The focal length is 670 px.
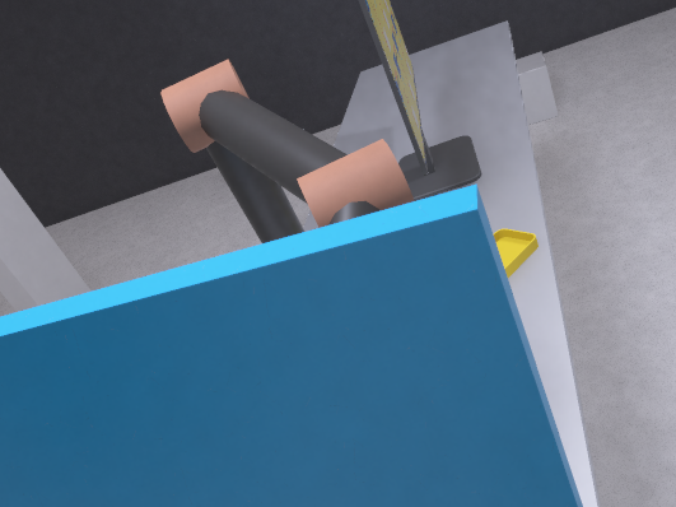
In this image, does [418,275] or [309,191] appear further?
[309,191]

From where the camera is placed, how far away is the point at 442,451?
1.095ft

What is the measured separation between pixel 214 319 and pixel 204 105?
539mm

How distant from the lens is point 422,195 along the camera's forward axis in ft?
4.400

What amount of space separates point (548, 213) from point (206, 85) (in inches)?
82.44

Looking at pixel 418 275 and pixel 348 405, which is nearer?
pixel 418 275

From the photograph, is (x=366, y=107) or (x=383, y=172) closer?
(x=383, y=172)

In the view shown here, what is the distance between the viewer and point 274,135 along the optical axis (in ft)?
2.316

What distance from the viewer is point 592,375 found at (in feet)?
6.181

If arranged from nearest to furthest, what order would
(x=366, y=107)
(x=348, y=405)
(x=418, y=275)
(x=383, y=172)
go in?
(x=418, y=275) < (x=348, y=405) < (x=383, y=172) < (x=366, y=107)

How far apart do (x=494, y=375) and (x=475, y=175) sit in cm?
106.1

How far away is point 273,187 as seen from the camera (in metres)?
0.908

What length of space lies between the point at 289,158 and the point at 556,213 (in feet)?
7.048

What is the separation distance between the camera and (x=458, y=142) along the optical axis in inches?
58.16

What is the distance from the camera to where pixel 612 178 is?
266.4 cm

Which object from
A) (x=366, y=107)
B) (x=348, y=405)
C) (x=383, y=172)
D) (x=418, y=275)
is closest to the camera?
(x=418, y=275)

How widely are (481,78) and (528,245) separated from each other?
2.824 ft

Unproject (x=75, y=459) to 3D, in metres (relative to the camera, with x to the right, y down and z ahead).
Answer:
(-0.148, 0.116, 0.383)

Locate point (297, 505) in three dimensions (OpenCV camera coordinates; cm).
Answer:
(-2.3, 14.2, 37.7)

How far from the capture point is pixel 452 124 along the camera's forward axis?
5.244 feet

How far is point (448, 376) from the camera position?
0.304m

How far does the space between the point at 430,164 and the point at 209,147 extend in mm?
649

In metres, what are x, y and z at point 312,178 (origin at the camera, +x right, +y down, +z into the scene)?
(-0.023, -0.069, 0.625)
